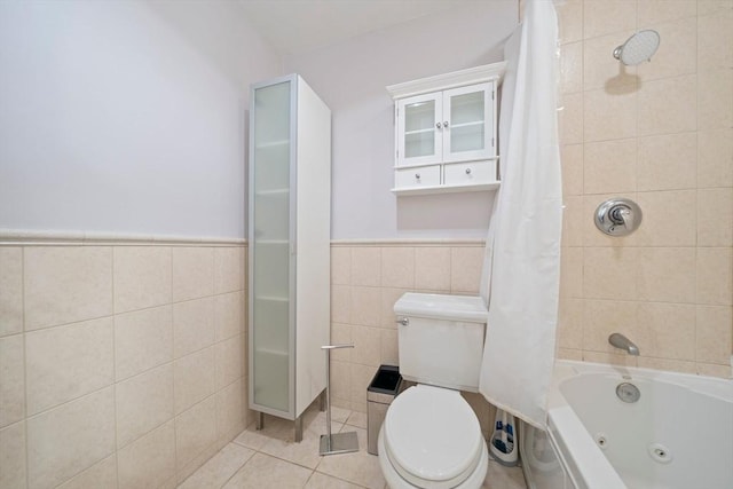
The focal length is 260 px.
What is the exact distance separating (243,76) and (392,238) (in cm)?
131

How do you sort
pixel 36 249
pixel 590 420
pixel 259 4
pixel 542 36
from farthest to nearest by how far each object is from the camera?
pixel 259 4
pixel 590 420
pixel 542 36
pixel 36 249

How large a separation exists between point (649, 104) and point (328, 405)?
2.16 meters

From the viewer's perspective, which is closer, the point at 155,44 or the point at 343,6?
the point at 155,44

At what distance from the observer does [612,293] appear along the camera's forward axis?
50.0 inches

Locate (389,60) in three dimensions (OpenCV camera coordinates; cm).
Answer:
(15, -115, 162)

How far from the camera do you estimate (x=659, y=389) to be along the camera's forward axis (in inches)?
45.1

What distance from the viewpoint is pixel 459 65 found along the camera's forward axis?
149 centimetres

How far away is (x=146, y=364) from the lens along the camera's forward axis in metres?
1.04

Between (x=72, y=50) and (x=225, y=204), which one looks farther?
(x=225, y=204)

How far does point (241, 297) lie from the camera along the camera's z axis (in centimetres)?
150

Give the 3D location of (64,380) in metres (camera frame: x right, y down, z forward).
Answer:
(-0.95, 0.43, 0.82)

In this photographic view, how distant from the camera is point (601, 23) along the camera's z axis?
127 centimetres

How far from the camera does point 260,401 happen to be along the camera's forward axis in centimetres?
146

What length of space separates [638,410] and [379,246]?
4.65 ft

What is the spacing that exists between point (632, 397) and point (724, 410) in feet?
0.84

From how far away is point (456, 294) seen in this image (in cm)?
149

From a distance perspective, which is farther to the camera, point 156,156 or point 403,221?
point 403,221

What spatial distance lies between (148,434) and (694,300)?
7.88 ft

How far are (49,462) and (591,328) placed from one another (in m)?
2.16

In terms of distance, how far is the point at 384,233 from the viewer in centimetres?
164

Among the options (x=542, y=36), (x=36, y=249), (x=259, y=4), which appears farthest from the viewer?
(x=259, y=4)

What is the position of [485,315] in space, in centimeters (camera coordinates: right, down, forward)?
(54, 32, 117)
